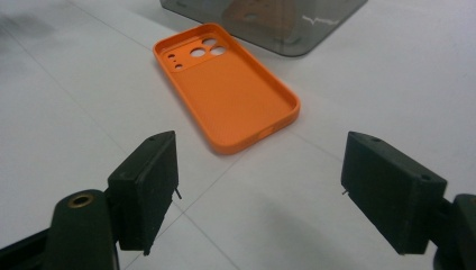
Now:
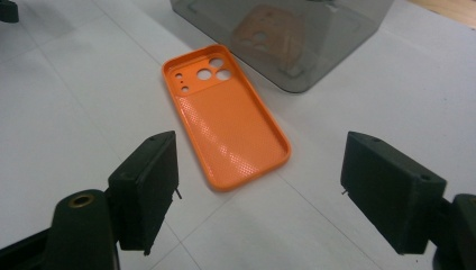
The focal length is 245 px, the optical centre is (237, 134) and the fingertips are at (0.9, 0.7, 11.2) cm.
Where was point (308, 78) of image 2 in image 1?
[306, 42]
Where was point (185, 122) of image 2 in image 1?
[182, 94]
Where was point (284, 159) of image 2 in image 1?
[293, 112]
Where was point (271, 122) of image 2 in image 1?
[275, 83]
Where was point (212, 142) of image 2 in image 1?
[212, 109]
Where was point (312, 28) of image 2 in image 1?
out of view
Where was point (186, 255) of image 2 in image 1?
[191, 226]
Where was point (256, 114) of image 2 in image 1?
[257, 78]
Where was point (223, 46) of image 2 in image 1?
[216, 24]
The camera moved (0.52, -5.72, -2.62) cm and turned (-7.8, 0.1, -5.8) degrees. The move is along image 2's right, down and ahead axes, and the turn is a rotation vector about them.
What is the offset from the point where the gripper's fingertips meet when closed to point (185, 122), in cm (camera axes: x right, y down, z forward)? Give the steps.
In image 1: (182, 94)
Lens distortion: small
Corrected for the turn = (182, 94) rotated by (7.8, -0.1, 5.8) degrees = (186, 53)
Disparity in y = 53 - 122 = -69 px
Pixels from centre = 53 - 134 = -81 px
Depth = (focal length × move down - pixels from centre × move ahead) / disparity = (245 × (-5.72) - (-81) × (-2.62)) / (-69) = (-1401.4 - 212.22) / (-69) = -1613.62 / (-69) = 23.4 cm
Right of the camera = (x - centre x) × depth / focal length = (185 - 237) × 23.4 / 245 = -5.0 cm
Down from the camera = (y - centre y) × depth / focal length = (122 - 134) × 23.4 / 245 = -1.1 cm
Offset = (right, down, depth) - fingertips = (-5.0, -1.1, 23.4) - (0.9, 0.7, 11.2) = (-5.9, -1.8, 12.2) cm
Would the fingertips close on that exact spot? no
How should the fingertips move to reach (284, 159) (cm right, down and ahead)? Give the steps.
In image 1: (293, 112)
Lens distortion: small
Corrected for the turn = (293, 112) rotated by (7.8, -0.1, 5.8) degrees = (297, 84)
Disparity in y = 84 - 159 = -75 px
Pixels from centre = 84 - 134 = -50 px
Depth = (focal length × move down - pixels from centre × move ahead) / disparity = (245 × (-5.72) - (-50) × (-2.62)) / (-75) = (-1401.4 - 131) / (-75) = -1532.4 / (-75) = 20.4 cm
Right of the camera = (x - centre x) × depth / focal length = (284 - 237) × 20.4 / 245 = 3.9 cm
Down from the camera = (y - centre y) × depth / focal length = (159 - 134) × 20.4 / 245 = 2.1 cm
Offset = (right, down, depth) - fingertips = (3.9, 2.1, 20.4) - (0.9, 0.7, 11.2) = (3.0, 1.4, 9.2) cm
Would the fingertips close on that exact spot? no
